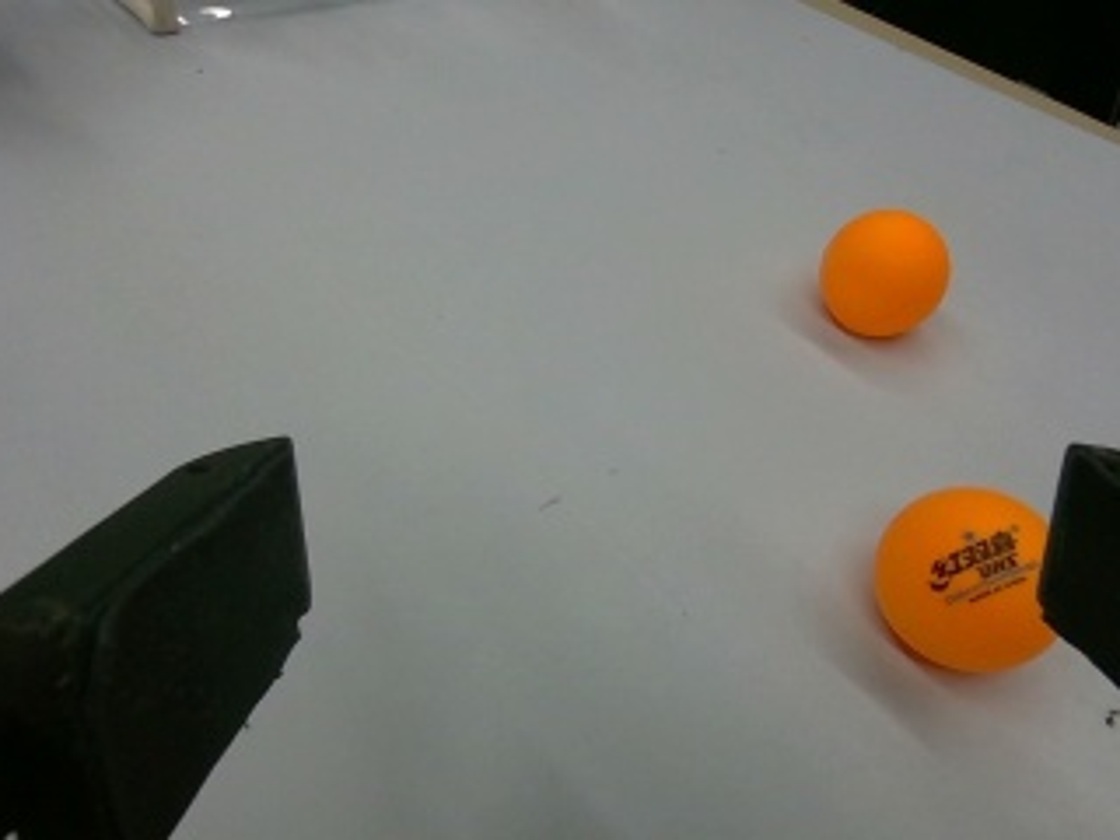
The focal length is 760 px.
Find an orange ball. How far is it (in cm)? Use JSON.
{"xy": [883, 267], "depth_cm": 23.1}
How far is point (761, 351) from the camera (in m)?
0.240
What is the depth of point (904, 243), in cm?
23.1
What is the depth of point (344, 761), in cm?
14.3
